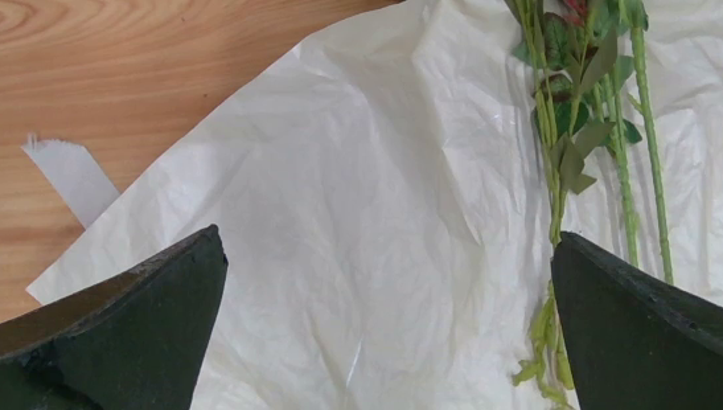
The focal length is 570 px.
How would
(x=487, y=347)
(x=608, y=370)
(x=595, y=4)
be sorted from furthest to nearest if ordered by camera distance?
(x=487, y=347), (x=595, y=4), (x=608, y=370)

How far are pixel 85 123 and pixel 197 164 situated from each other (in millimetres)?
84

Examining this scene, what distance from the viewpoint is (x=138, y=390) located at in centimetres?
10.1

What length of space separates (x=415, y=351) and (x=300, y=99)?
155 millimetres

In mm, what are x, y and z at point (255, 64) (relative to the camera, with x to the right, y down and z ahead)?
(-61, -82, 333)

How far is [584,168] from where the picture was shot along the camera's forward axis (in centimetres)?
35.1

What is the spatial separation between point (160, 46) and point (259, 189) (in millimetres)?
110

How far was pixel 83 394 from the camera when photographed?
84 mm

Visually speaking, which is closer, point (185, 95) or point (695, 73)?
point (185, 95)

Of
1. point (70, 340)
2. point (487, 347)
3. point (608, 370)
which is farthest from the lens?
point (487, 347)

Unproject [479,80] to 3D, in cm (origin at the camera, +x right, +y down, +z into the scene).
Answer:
(7.1, -7.5, 33.6)

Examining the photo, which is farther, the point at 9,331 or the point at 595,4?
the point at 595,4

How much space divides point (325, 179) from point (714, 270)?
266mm

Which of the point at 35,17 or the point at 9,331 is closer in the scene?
the point at 9,331

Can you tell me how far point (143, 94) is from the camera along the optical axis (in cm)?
32.4

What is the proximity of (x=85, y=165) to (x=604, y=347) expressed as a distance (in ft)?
0.954

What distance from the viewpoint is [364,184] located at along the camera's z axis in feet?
0.970

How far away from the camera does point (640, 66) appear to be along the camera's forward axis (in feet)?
1.053

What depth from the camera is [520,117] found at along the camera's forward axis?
34.3 centimetres

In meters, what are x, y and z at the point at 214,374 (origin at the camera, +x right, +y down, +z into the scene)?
(-0.074, 0.086, 0.298)

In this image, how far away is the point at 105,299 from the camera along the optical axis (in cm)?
9.8

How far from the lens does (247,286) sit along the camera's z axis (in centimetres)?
29.4

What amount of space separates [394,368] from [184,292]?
220mm
